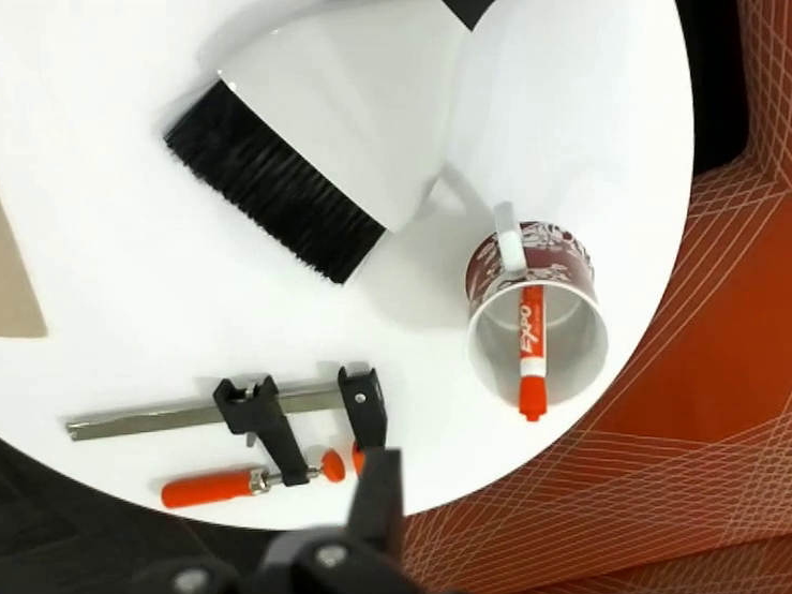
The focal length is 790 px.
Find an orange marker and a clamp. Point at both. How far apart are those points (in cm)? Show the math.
Orange marker: at (531, 333), depth ≈ 44.6 cm
Clamp: at (274, 434), depth ≈ 60.6 cm
Offset across the image ≈ 19.6 cm
Depth offset = 60.6 − 44.6 = 16.0 cm
Straight-line distance = √(offset across the image² + depth offset²) = √(19.6² + 16.0²) = 25.3 cm
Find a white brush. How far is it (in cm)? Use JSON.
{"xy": [360, 95], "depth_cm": 45.0}
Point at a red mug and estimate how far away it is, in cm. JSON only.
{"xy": [558, 257], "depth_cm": 49.9}
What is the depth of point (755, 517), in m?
1.092
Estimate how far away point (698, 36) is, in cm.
81.8
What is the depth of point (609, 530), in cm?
110.5
